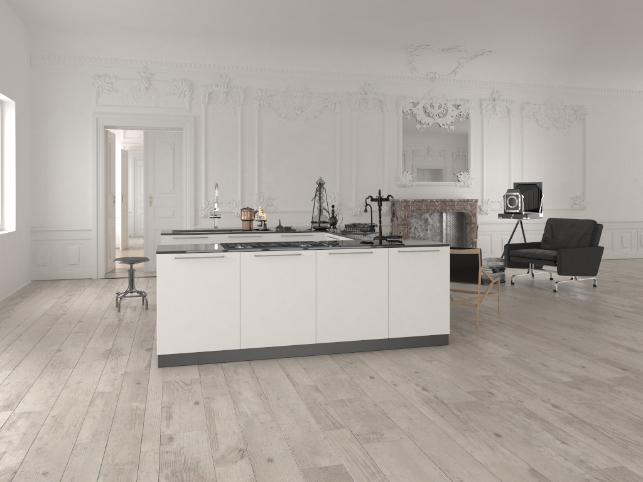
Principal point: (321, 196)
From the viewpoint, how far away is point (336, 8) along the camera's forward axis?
24.4 ft

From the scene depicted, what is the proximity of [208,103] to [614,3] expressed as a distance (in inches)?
239

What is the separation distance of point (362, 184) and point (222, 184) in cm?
247

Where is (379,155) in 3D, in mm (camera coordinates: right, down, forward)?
(1044, -731, 9974)

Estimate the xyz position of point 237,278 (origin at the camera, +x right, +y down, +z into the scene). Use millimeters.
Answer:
(-658, 647, 4360)

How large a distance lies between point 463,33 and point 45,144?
6675 millimetres

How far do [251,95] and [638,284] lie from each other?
263 inches

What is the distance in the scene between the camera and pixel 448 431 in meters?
3.08

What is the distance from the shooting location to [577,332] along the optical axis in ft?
17.3

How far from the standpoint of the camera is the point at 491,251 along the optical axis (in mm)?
10566

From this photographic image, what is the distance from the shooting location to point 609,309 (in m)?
6.39

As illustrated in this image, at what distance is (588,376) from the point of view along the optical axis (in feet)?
13.2

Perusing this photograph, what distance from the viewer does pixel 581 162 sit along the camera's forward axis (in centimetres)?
1110

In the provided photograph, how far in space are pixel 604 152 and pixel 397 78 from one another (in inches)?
185

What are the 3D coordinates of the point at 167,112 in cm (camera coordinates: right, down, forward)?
(-250, -137, 900)

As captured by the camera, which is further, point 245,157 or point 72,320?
point 245,157

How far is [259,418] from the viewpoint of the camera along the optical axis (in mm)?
3267

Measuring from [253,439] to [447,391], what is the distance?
1.41 metres

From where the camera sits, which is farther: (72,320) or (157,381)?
(72,320)

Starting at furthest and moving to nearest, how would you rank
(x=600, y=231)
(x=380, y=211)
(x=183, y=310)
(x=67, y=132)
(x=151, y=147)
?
(x=151, y=147)
(x=67, y=132)
(x=600, y=231)
(x=380, y=211)
(x=183, y=310)

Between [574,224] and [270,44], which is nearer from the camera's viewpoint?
[574,224]

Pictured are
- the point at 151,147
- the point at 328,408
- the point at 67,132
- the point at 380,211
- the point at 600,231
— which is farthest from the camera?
the point at 151,147

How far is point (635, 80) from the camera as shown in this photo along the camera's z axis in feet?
37.1
